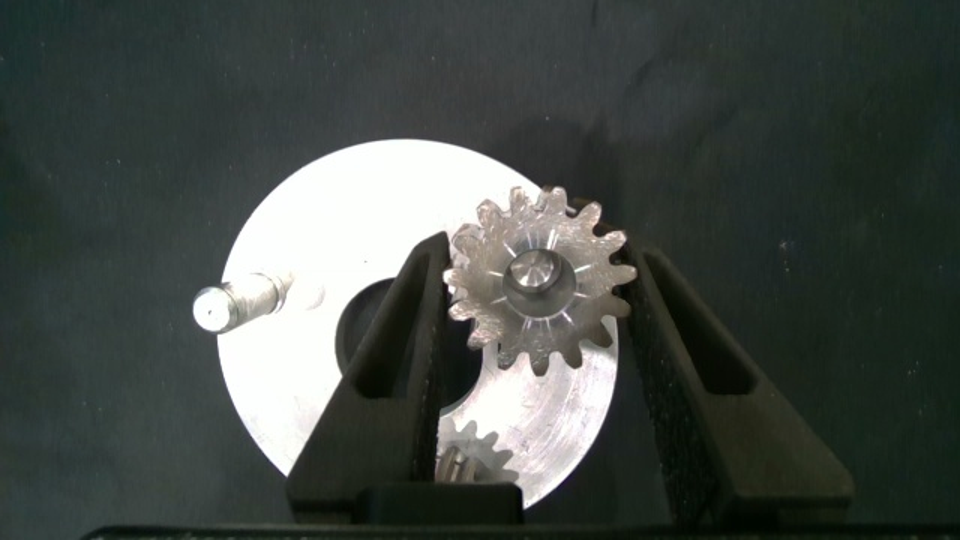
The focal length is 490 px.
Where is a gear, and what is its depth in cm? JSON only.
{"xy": [531, 278], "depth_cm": 10.5}
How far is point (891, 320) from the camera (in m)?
0.151
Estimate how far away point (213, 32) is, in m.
0.159
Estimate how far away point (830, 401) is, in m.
0.157
